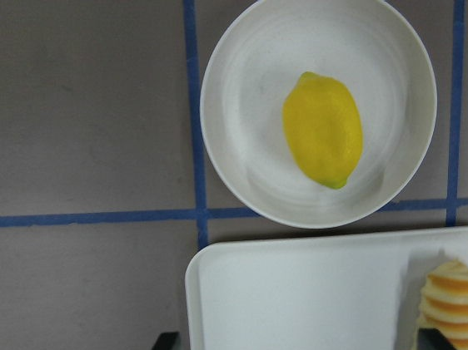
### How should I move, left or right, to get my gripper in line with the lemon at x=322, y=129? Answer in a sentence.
Compared with the jaws, the lemon at x=322, y=129 is off to the right.

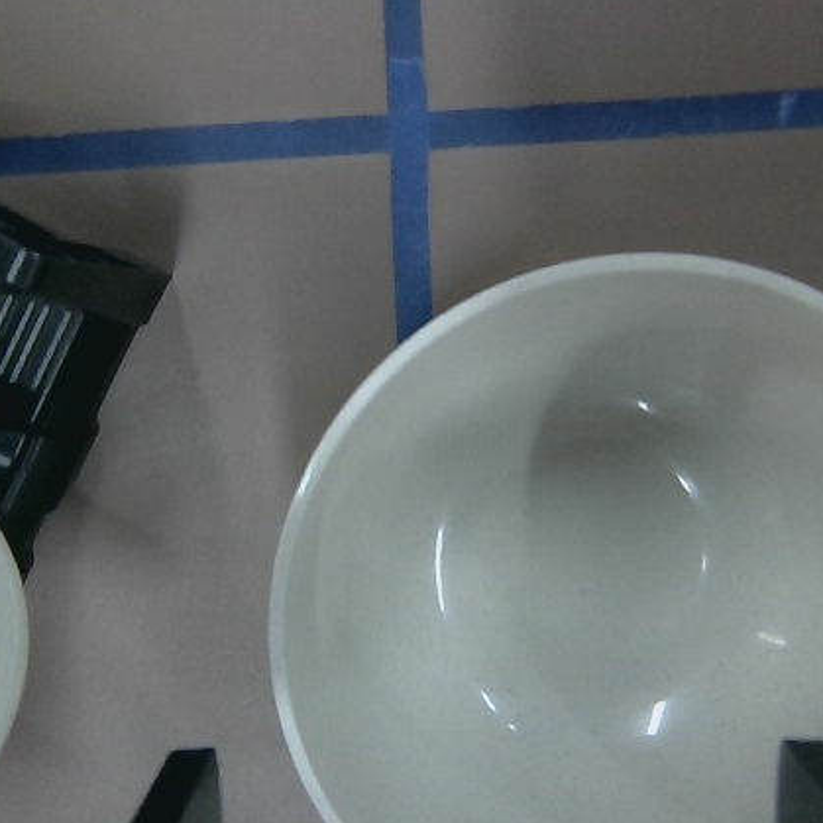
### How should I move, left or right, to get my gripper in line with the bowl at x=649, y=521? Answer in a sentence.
Compared with the jaws, the bowl at x=649, y=521 is off to the right.

